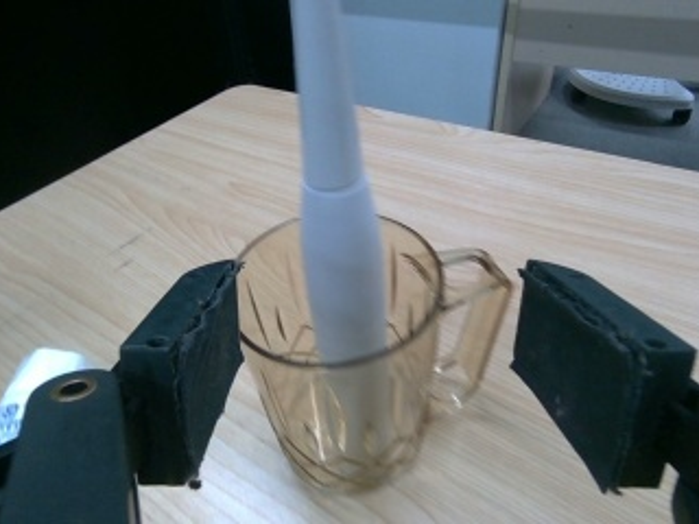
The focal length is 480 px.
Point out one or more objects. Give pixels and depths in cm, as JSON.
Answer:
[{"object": "tall white toothbrush", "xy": [335, 197], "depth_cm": 12.1}]

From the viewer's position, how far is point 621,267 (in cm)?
30.0

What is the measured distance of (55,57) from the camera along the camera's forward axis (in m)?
1.038

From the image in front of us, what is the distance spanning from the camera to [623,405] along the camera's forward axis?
70 millimetres

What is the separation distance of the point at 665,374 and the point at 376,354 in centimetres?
8.2

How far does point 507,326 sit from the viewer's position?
272mm

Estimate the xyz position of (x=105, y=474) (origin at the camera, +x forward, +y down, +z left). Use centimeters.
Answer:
(5.0, 2.3, 2.6)

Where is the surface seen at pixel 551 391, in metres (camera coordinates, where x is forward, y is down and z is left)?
(0.089, 0.024, -0.037)

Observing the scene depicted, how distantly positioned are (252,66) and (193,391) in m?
1.501

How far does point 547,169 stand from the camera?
0.387 metres

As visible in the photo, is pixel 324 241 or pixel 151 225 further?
pixel 151 225

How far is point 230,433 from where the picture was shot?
0.767ft

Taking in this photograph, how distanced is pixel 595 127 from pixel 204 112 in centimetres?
139.2

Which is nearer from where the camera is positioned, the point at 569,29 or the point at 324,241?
the point at 324,241

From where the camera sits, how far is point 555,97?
1.703m

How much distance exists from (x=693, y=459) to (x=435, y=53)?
141.0 cm

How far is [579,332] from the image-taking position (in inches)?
3.15

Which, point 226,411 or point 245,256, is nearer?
point 245,256
